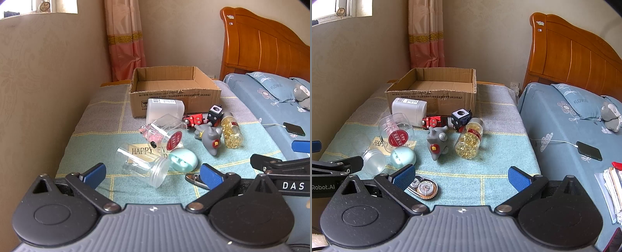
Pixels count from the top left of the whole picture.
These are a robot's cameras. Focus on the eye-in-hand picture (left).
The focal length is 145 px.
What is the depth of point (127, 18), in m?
0.641
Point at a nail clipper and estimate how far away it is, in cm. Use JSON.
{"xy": [193, 180], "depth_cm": 24.1}
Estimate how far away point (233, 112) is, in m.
0.411
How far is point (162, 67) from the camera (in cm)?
53.9
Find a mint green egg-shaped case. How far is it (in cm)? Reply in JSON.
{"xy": [183, 160], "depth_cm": 26.0}
